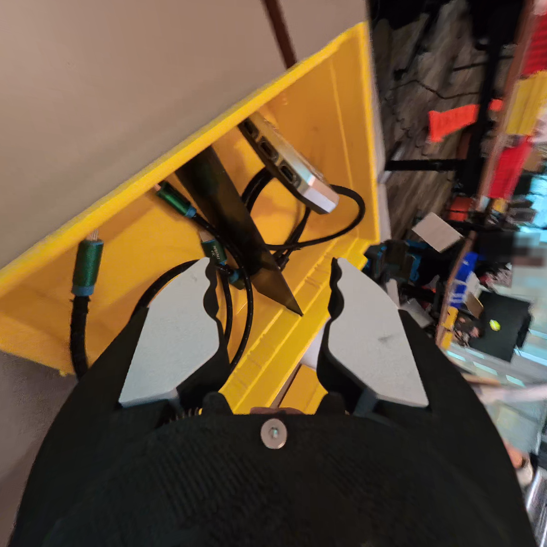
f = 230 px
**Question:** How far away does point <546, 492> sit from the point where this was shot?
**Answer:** Approx. 157.5 inches

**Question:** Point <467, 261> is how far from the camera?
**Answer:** Approx. 101.3 inches

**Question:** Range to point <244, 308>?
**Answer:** Approx. 11.8 inches

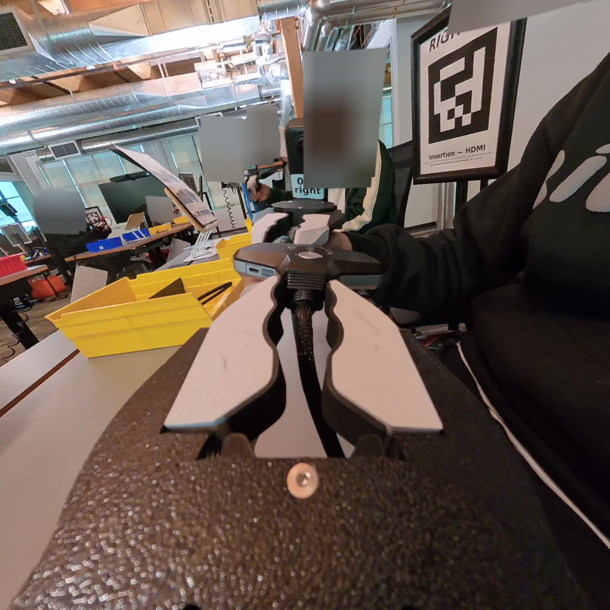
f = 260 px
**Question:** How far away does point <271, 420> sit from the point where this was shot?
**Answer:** Approx. 2.9 inches

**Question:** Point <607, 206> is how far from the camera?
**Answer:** Approx. 8.0 inches

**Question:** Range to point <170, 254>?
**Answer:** Approx. 162.1 inches

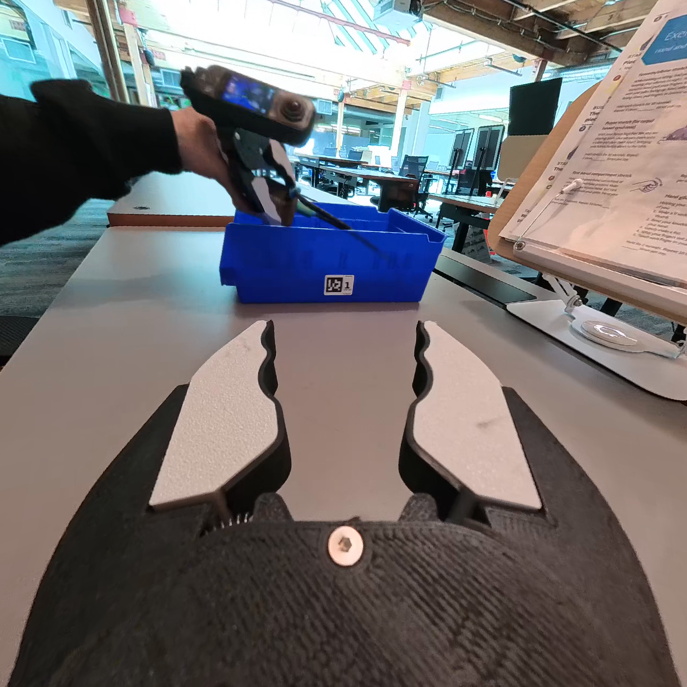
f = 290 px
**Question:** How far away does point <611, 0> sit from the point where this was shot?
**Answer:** Approx. 168.4 inches

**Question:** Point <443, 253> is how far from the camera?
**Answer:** Approx. 28.4 inches

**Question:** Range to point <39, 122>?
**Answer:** Approx. 11.0 inches

